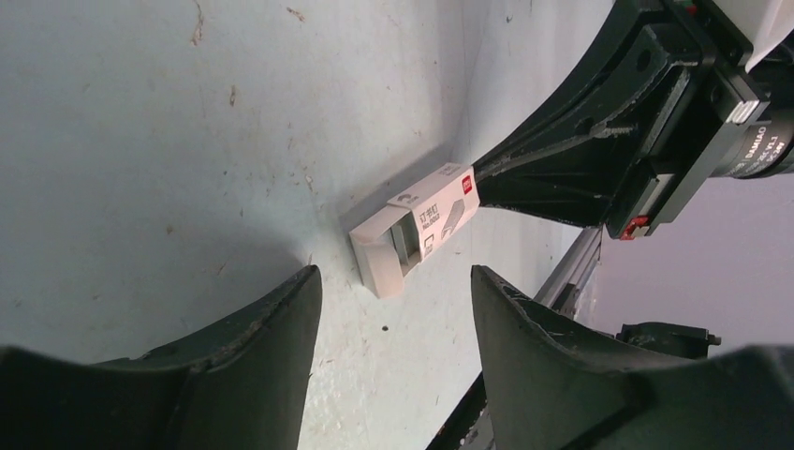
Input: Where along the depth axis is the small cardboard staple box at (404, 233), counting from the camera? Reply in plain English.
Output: I'd estimate 6.8 in.
